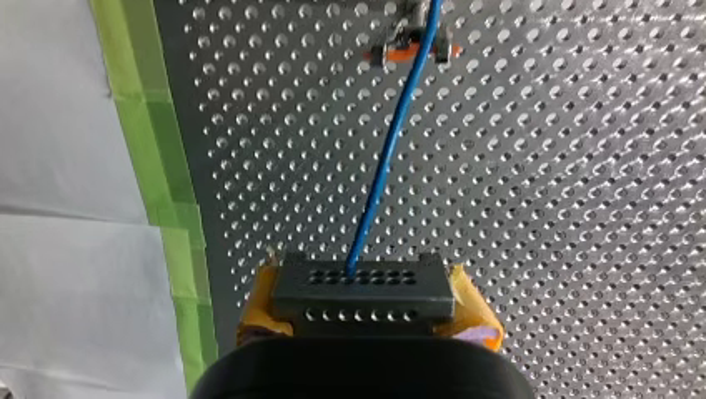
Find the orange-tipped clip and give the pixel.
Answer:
(413, 52)

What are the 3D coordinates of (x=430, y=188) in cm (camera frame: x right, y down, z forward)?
(6.2, -2.0, 41.2)

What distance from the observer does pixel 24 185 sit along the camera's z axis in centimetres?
46.5

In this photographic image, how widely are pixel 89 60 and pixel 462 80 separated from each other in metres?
0.290

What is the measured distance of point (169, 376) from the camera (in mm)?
563

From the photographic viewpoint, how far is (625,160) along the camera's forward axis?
382 mm

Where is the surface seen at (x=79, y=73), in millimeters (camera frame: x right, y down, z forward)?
(-221, -112, 403)

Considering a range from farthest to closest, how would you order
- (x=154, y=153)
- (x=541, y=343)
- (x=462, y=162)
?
(x=541, y=343)
(x=154, y=153)
(x=462, y=162)

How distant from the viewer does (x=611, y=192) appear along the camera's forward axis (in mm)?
396

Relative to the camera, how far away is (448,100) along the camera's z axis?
1.234 feet

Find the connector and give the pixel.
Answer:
(363, 288)

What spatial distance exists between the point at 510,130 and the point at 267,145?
194 mm

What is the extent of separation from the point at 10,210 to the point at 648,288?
23.18 inches

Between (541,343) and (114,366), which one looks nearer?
(541,343)

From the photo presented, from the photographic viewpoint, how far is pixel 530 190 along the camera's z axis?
402mm

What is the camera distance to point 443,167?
0.405 m

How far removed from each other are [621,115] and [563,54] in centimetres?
6.5

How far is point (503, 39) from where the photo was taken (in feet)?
1.162

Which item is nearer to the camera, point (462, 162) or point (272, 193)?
point (462, 162)
